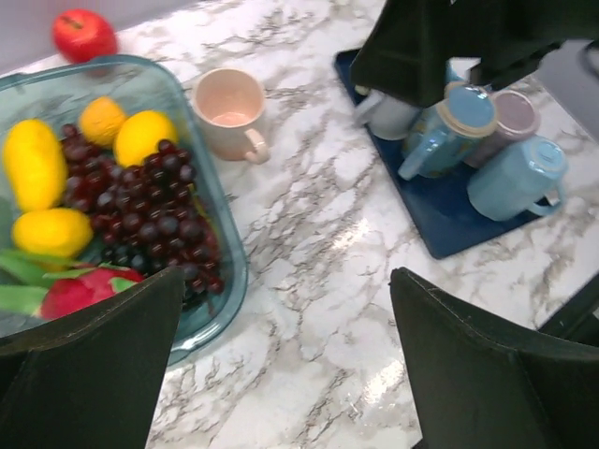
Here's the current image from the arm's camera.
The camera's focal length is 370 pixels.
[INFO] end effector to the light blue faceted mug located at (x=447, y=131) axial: 29.6 cm.
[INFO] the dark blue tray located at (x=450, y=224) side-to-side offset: 21.8 cm to the right.
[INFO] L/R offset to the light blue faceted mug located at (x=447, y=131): 18.5 cm to the right.
